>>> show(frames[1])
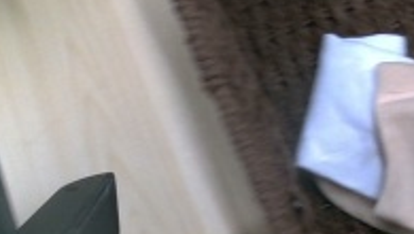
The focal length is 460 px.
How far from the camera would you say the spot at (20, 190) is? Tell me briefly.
Maybe 0.293 meters.
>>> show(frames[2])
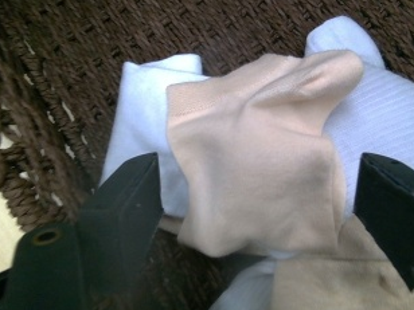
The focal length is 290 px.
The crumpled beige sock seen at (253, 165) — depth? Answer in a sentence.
It's 0.124 meters away.
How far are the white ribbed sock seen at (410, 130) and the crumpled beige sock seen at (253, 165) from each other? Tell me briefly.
Looks like 0.073 meters.
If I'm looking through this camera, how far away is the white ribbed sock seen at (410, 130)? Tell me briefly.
0.123 meters or so.
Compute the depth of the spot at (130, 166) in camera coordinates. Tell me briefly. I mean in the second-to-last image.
0.280 meters, roughly.
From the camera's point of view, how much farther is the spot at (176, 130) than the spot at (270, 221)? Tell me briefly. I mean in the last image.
Around 0.022 meters deeper.
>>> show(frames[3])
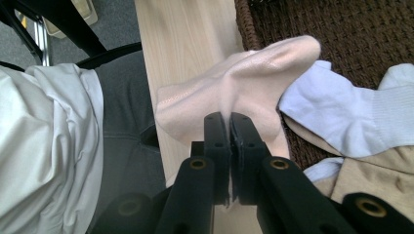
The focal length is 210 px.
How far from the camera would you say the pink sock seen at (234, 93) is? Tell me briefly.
0.126 meters.
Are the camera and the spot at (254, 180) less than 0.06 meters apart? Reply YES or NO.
NO.
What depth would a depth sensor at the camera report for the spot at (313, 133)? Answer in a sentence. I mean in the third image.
I'd say 0.256 meters.
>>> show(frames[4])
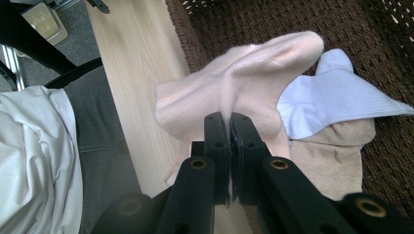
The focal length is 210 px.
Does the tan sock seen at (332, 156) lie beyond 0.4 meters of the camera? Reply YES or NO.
NO.
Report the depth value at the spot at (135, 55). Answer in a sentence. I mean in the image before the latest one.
I'd estimate 0.456 meters.
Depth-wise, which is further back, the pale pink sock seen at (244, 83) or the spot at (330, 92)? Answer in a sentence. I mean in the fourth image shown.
The spot at (330, 92), it's more distant.
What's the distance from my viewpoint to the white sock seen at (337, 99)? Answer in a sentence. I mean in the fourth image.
It's 0.252 meters away.
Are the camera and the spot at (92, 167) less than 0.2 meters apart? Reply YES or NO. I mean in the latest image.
NO.
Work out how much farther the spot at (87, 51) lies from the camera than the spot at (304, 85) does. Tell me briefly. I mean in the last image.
Roughly 0.941 meters farther from the camera.
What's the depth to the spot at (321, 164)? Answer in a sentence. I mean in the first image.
The spot at (321, 164) sits about 0.226 meters away.
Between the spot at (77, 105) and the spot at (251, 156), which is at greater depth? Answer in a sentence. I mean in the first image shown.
My answer is the spot at (77, 105).
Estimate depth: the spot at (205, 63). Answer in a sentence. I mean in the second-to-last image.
It's roughly 0.321 meters from the lens.
